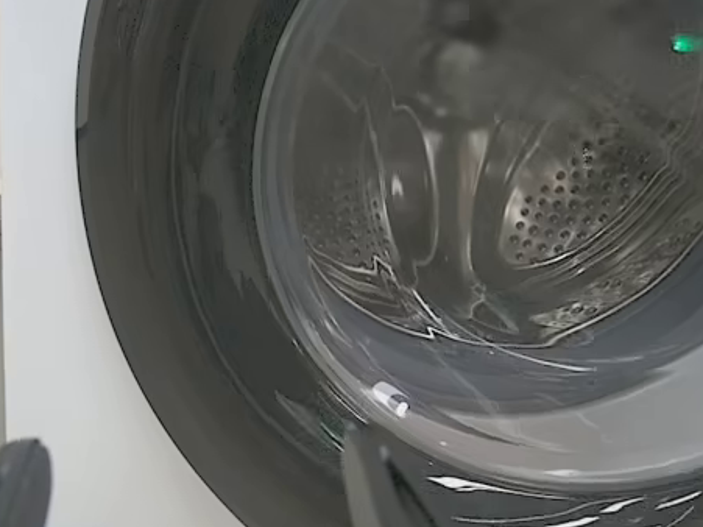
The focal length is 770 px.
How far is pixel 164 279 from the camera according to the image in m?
0.40

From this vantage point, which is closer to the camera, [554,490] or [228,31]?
[228,31]

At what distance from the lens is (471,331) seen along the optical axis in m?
0.47

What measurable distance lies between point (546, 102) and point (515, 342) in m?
0.14

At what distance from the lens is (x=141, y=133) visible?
1.204 feet

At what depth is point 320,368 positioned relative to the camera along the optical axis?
0.45m

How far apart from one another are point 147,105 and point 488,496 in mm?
312

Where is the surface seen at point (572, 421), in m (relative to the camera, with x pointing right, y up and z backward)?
(0.132, -0.097, -0.481)

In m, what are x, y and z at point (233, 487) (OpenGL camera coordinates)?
(-0.069, -0.133, -0.440)

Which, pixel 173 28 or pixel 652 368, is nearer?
pixel 173 28

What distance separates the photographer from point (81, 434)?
0.46 meters

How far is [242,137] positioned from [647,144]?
0.694ft

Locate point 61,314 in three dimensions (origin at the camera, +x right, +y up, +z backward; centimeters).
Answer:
(-17.0, -3.0, -42.9)

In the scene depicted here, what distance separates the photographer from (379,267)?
17.99 inches

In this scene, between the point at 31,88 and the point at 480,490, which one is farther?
the point at 480,490

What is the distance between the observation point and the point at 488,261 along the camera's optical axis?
46.1 centimetres

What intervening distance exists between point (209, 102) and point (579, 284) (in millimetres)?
235

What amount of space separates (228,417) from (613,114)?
10.25 inches

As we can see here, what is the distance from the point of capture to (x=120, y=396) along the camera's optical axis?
1.480ft

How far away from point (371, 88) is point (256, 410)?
0.19 m

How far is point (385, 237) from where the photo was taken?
1.485 ft
